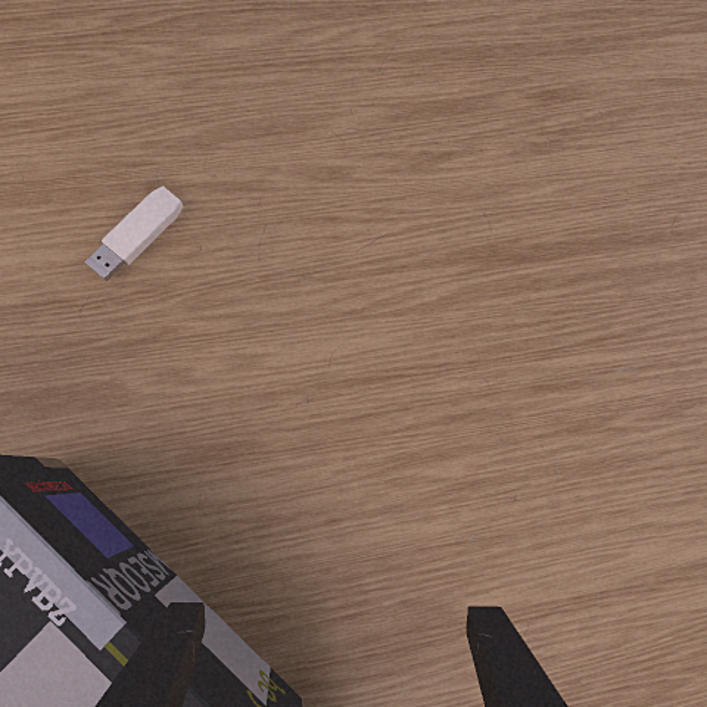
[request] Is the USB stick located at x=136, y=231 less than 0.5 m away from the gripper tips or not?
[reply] Yes.
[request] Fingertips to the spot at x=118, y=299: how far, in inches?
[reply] 7.7
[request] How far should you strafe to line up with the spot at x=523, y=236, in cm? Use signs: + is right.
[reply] +9.4
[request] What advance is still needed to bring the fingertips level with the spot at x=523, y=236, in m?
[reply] 0.197
